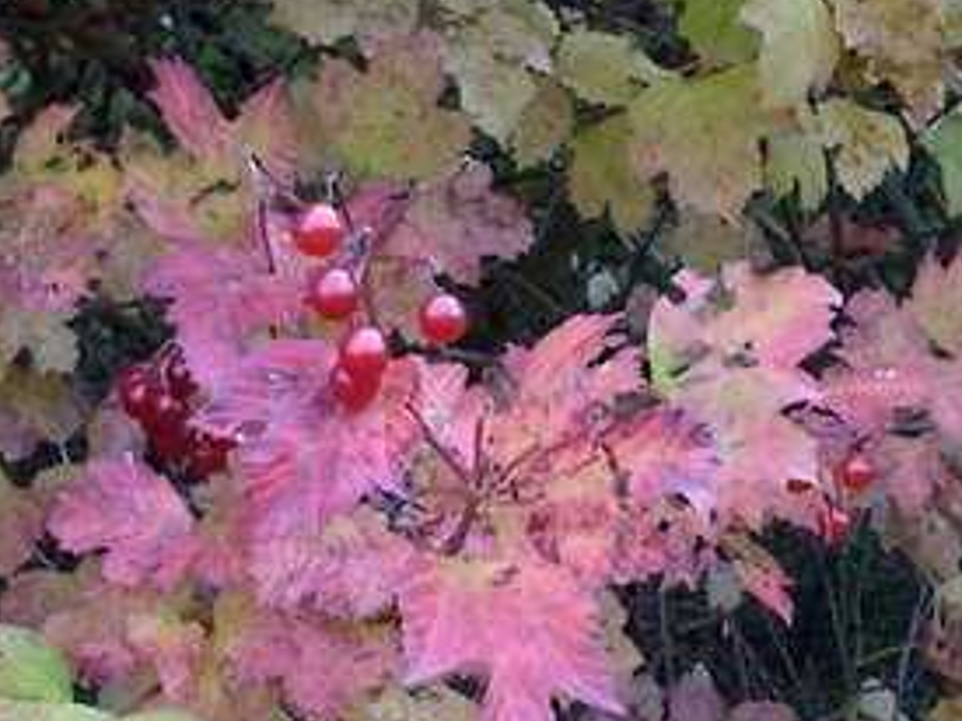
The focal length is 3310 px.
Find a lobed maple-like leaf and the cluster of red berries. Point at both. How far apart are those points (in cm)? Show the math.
Lobed maple-like leaf: at (508, 649), depth ≈ 62.5 cm
Cluster of red berries: at (348, 299), depth ≈ 67.1 cm
Offset in the image plane ≈ 7.9 cm
Depth offset = 67.1 - 62.5 = 4.6 cm
Total distance = √(offset in the image plane² + depth offset²) = √(7.9² + 4.6²) = 9.1 cm
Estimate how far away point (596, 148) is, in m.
0.903
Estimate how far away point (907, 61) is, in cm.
82.5
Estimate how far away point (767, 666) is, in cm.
117.0
